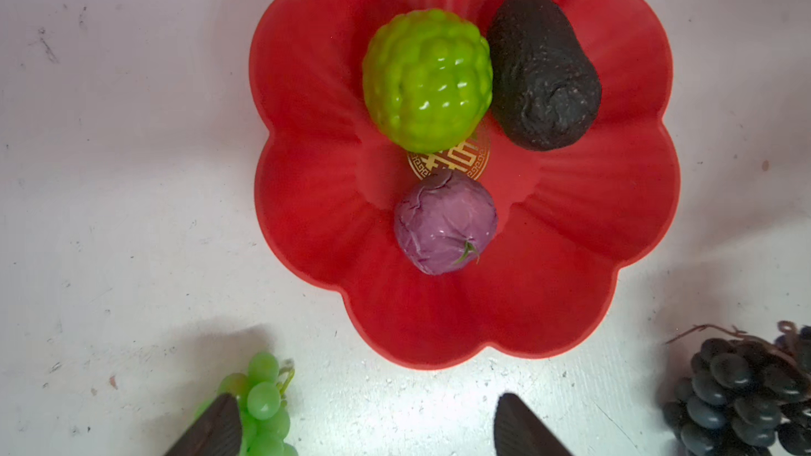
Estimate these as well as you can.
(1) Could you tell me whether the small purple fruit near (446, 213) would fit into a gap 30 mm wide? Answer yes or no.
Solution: no
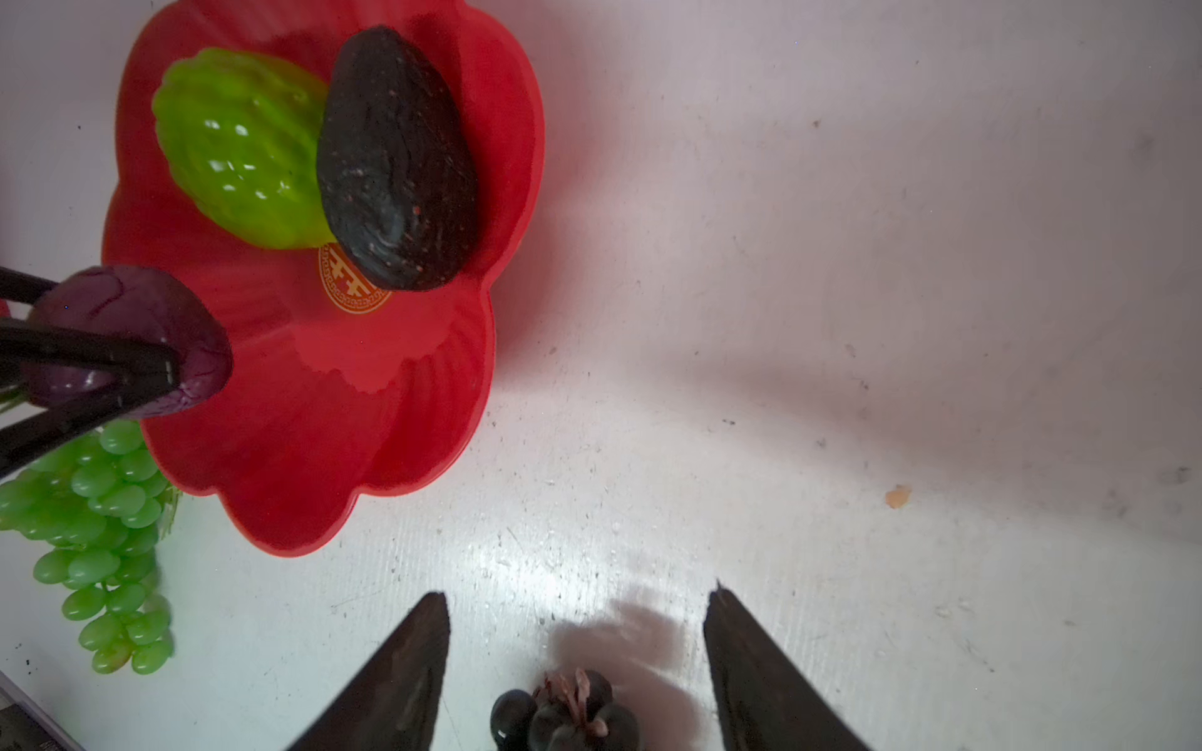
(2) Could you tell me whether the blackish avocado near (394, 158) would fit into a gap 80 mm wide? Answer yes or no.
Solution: yes
